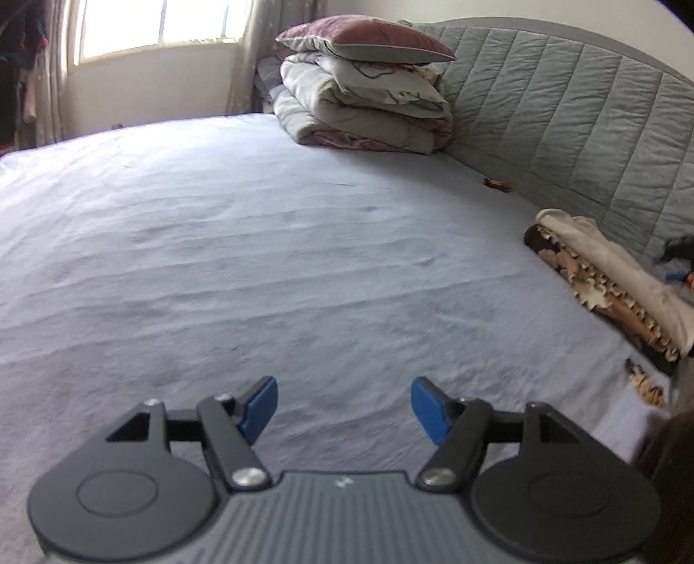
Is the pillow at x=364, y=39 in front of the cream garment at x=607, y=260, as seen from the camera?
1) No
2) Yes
1)
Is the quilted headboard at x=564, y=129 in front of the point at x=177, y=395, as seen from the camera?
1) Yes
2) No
2)
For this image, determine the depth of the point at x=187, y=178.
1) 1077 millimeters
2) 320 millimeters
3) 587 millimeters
3)
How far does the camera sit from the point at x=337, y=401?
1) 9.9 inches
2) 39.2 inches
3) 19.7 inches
1)
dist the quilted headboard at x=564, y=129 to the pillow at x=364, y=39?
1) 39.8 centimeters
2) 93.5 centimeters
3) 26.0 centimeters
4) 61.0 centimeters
4)
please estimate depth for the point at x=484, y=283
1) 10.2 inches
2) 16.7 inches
2)
